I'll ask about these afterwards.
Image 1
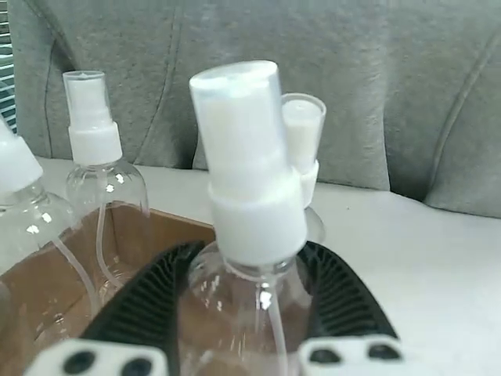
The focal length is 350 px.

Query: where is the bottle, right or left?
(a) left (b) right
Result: (a)
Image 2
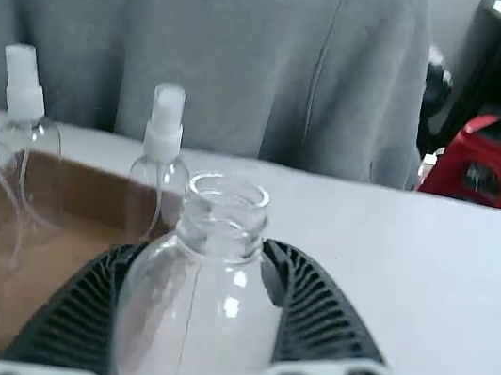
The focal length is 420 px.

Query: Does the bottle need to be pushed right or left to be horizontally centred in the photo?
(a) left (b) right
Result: (b)
